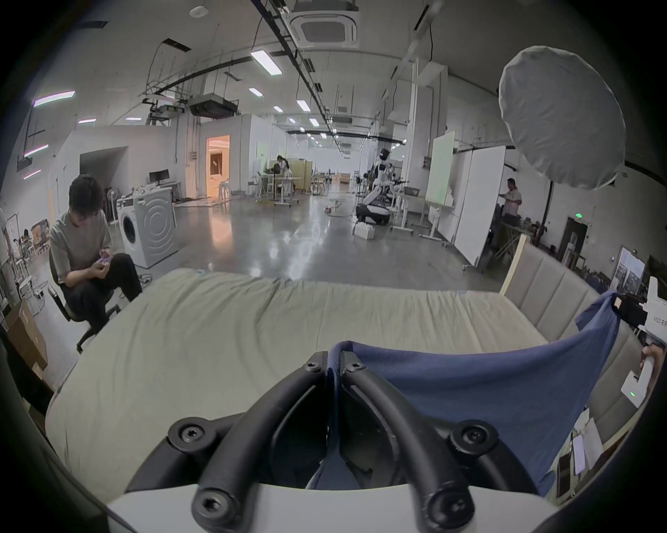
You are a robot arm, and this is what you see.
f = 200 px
Q1. Quick one: depth of the spot at pixel [230, 309] (m)? Use a full sentence.
A1. Seen from the camera, the spot at pixel [230, 309] lies at a depth of 0.70 m.

Q2. What's the spatial distance between the spot at pixel [230, 309] and the spot at pixel [413, 152] (m)? Reply in plain English.
A2. Straight-line distance, the spot at pixel [230, 309] to the spot at pixel [413, 152]: 5.81 m.

Q3. What depth does the camera see the spot at pixel [445, 235] at (m)? Use a full sentence.
A3. The range from the camera to the spot at pixel [445, 235] is 3.48 m.

Q4. distance camera the spot at pixel [438, 289]
Give it in m. Use a full sentence.
A4. In this image, the depth of the spot at pixel [438, 289] is roughly 1.91 m.

Q5. Which is further into the scene, the spot at pixel [271, 230] or the spot at pixel [192, 407]? Use a full sentence.
A5. Between the spot at pixel [271, 230] and the spot at pixel [192, 407], the one lying at greater depth is the spot at pixel [271, 230].

Q6. Which of the spot at pixel [413, 152] and the spot at pixel [446, 138] is the camera farther from? Use a full sentence.
A6. Between the spot at pixel [413, 152] and the spot at pixel [446, 138], the one lying at greater depth is the spot at pixel [413, 152].

Q7. How far apart are the spot at pixel [192, 407] and the spot at pixel [271, 230] in real space, point to point (m)? Use a full sentence.
A7. The distance of the spot at pixel [192, 407] from the spot at pixel [271, 230] is about 3.08 m.

